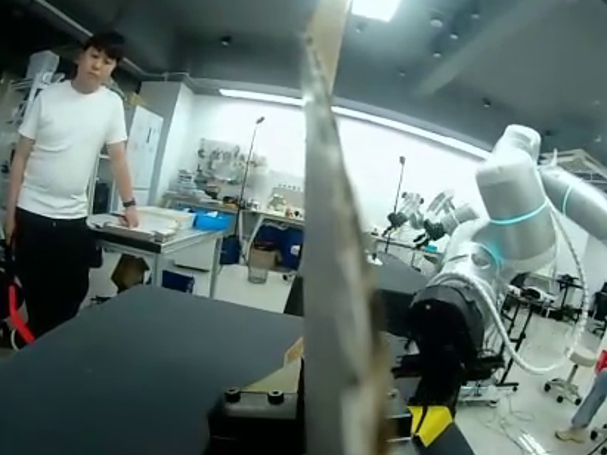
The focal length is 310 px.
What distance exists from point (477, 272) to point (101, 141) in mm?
1462

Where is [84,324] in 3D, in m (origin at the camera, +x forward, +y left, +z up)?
(0.459, 0.414, -0.172)

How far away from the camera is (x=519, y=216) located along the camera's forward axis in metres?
0.384

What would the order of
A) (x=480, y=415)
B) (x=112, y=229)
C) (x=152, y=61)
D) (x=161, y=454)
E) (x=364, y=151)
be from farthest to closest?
(x=364, y=151), (x=152, y=61), (x=480, y=415), (x=112, y=229), (x=161, y=454)

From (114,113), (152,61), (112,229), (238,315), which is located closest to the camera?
(238,315)

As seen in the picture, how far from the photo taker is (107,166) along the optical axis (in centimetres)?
310.8

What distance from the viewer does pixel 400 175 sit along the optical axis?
15.015 feet

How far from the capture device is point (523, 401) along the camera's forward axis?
5.160ft

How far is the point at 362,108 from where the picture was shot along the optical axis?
4.277m

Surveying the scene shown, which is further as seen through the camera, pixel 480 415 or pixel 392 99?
pixel 392 99

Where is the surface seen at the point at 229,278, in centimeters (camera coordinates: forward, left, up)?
(348.7, 85.4, -58.1)

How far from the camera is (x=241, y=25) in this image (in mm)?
3487

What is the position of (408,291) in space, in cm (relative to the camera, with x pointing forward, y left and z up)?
(121.8, -43.5, -26.2)

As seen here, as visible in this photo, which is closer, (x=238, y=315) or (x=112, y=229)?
(x=238, y=315)

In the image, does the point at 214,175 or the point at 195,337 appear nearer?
the point at 195,337

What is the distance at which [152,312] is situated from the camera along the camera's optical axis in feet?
1.962

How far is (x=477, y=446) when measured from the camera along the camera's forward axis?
1142mm

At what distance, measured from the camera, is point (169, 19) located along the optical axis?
3271mm

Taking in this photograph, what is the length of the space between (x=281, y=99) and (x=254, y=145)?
32.34 inches

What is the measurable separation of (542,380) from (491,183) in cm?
268.1

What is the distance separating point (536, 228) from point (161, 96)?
473.5 centimetres

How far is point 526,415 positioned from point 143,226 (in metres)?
2.589

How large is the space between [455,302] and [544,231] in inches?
9.38
